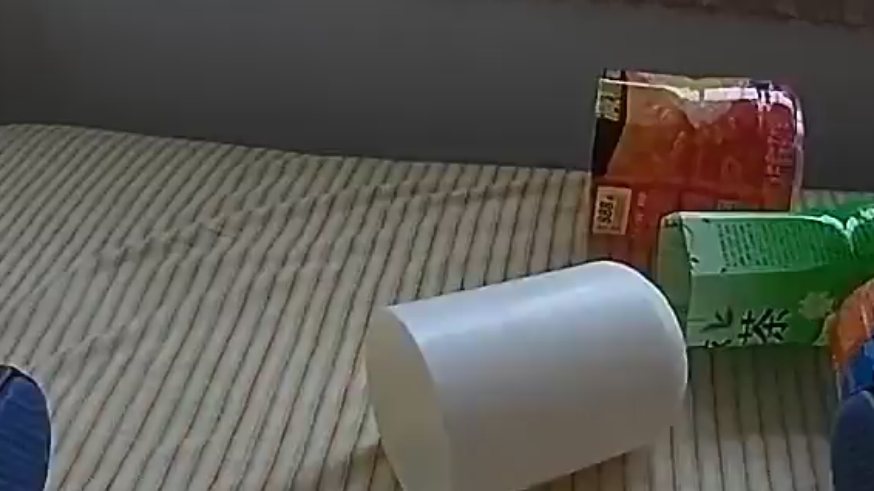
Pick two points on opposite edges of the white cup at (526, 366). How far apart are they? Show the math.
True size ≈ 6.8 cm
Edges: (505, 281), (555, 479)
Size in pixels = √((555 − 505)² + (479 − 281)²) = 204 px
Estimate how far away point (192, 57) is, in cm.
61.3
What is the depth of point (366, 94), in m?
0.61
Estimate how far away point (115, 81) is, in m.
0.63
